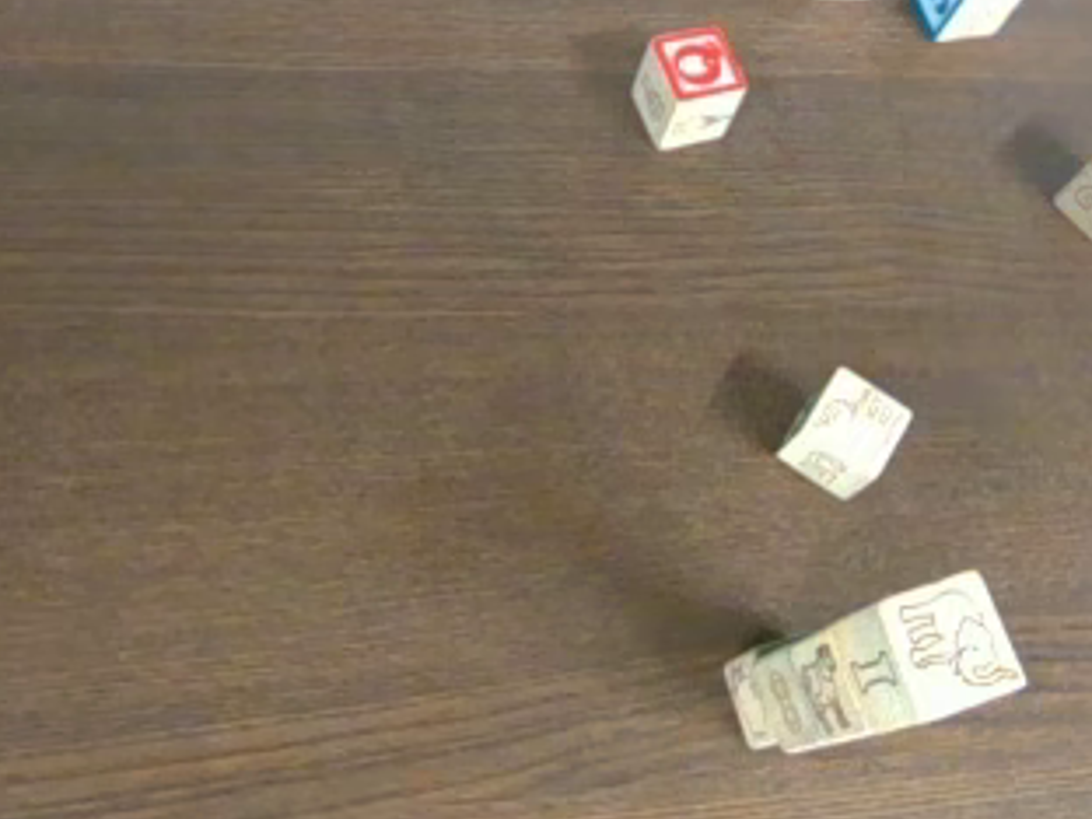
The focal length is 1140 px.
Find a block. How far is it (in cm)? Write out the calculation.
Position in the image: (687, 89)
Edge pixels: (634, 98), (743, 74)
Size in the image = √((743 − 634)² + (98 − 74)²) = 112 px
Real size ≈ 4.3 cm
Distance = focal length × real size ÷ size in the image = 1140 × 4.3 ÷ 112 = 43.8 cm
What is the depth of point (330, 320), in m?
0.40
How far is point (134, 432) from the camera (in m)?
0.38
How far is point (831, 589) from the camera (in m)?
0.41
